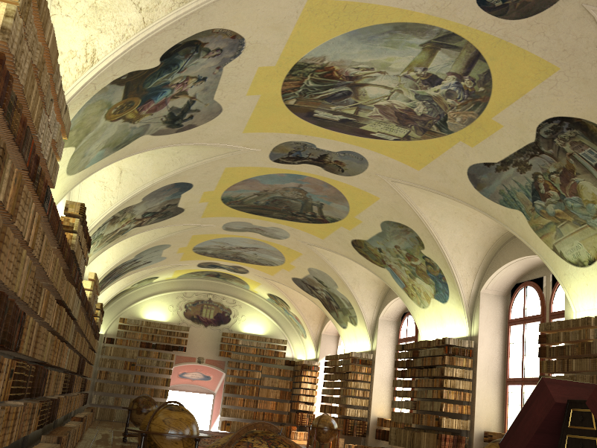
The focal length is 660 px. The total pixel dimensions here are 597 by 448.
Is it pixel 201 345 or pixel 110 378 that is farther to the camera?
pixel 201 345

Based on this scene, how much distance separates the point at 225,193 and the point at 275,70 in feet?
26.1

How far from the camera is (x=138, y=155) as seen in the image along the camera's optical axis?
1548cm

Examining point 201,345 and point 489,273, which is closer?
point 489,273

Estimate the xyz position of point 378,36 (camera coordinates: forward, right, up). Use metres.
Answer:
(10.72, 1.30, 3.04)

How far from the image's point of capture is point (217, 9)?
917 cm

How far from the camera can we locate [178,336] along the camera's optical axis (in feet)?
108

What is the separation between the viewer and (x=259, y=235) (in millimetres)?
24470

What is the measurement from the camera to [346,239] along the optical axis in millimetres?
21733

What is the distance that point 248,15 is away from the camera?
962cm

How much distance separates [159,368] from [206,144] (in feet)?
68.5

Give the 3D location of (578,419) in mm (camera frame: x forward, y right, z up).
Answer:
(4726, 2045, -1429)

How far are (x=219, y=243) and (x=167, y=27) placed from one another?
57.7 ft

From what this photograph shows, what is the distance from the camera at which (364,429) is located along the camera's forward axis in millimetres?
24777

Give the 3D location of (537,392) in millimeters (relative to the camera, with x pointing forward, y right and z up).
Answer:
(5089, 1873, -1324)

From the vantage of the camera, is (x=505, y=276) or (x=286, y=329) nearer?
(x=505, y=276)

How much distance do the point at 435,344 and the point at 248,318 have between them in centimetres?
1744

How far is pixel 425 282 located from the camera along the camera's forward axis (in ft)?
66.2

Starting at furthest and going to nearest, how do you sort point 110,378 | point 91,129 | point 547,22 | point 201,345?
point 201,345 > point 110,378 > point 91,129 > point 547,22

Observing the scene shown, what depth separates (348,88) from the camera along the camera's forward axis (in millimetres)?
12595

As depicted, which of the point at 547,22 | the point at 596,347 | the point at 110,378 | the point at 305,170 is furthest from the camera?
the point at 110,378

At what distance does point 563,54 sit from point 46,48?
24.8ft

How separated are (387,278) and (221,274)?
1289 cm
